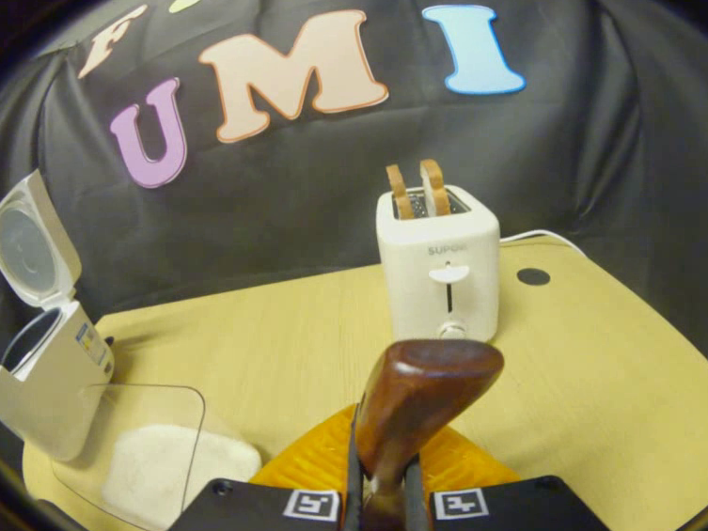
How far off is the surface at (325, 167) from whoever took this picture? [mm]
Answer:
625 millimeters
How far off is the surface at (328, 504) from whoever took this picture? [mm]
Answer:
58 millimeters
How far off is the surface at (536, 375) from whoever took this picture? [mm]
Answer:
283 millimeters
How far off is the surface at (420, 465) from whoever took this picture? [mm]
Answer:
82 millimeters
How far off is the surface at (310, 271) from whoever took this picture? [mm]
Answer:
744 millimeters
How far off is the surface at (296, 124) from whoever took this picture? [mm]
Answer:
583 millimeters
